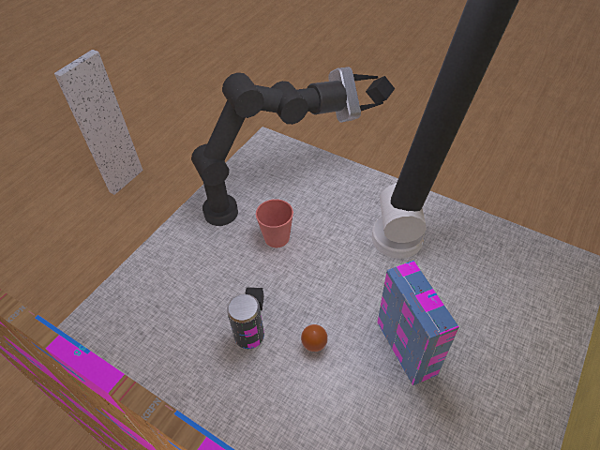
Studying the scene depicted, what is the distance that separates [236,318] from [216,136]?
41.5 cm

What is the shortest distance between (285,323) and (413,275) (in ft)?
1.065

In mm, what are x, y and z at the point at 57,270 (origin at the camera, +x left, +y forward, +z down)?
(977, 1992, 183)

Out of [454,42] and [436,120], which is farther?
[436,120]

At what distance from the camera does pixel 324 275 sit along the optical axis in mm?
1179

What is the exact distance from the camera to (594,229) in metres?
2.046

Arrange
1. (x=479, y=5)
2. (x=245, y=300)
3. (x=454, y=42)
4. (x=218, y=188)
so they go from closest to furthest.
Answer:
(x=479, y=5), (x=454, y=42), (x=245, y=300), (x=218, y=188)

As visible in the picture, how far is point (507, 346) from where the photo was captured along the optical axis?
1048mm

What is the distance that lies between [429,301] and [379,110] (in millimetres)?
1874

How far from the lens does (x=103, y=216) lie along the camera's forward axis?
7.135 ft

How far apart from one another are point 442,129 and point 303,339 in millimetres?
503

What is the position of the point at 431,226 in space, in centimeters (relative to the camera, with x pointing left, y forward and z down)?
(-33.8, 126.6, 0.4)

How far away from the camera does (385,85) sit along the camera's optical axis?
4.096 feet

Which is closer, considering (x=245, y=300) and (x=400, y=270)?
(x=400, y=270)

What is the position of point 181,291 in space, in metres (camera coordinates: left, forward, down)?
(0.279, 1.162, 0.155)

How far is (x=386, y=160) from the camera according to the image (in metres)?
2.350

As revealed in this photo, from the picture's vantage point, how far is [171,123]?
8.472ft

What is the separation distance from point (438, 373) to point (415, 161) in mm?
434

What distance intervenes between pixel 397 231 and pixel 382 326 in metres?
0.222

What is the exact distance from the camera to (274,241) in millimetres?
1209

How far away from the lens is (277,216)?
124.4cm

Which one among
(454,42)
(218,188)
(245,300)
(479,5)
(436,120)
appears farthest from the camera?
(218,188)
